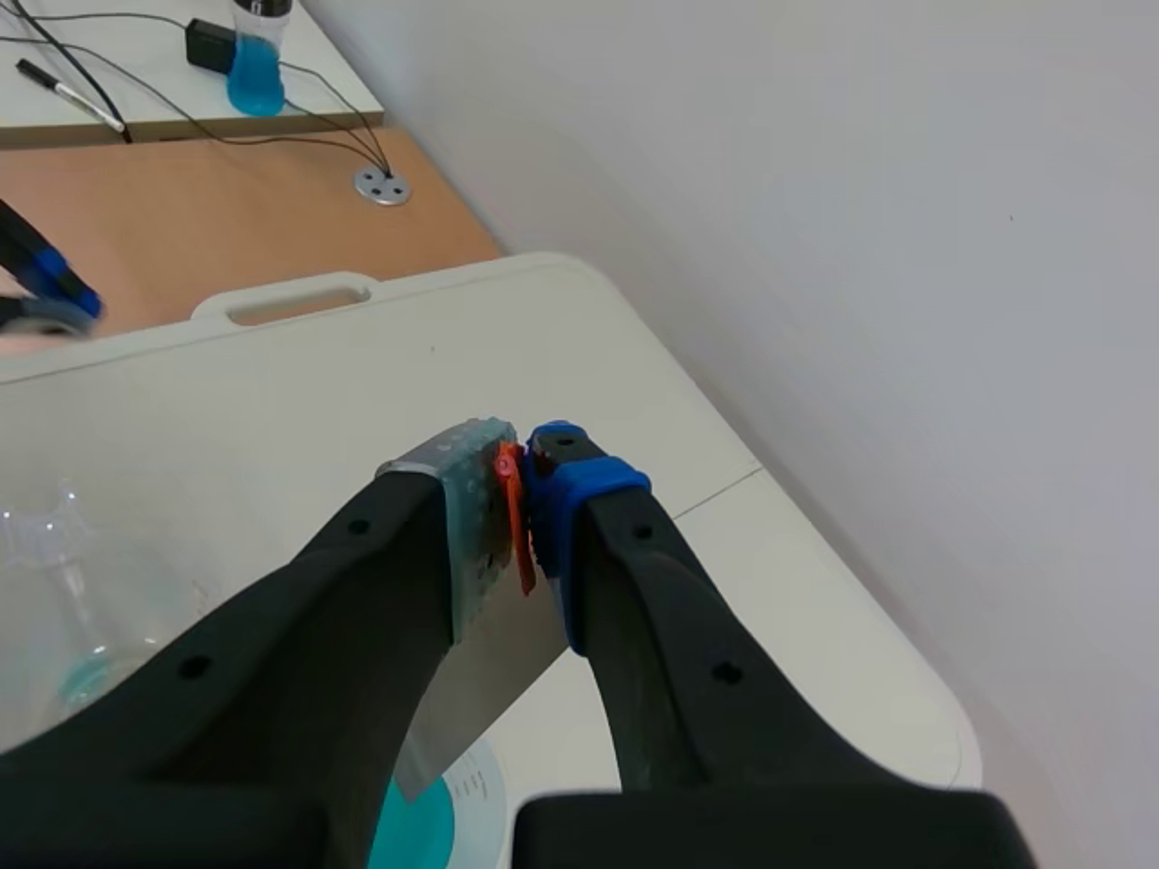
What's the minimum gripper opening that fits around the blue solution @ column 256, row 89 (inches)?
~2.3 inches
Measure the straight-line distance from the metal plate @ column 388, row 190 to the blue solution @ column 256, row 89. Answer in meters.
~0.199 meters
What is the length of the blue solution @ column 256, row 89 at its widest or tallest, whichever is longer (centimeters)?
~8.9 centimeters
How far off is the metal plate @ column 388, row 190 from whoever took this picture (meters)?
~0.920 meters
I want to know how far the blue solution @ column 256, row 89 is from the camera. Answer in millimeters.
~879 millimeters
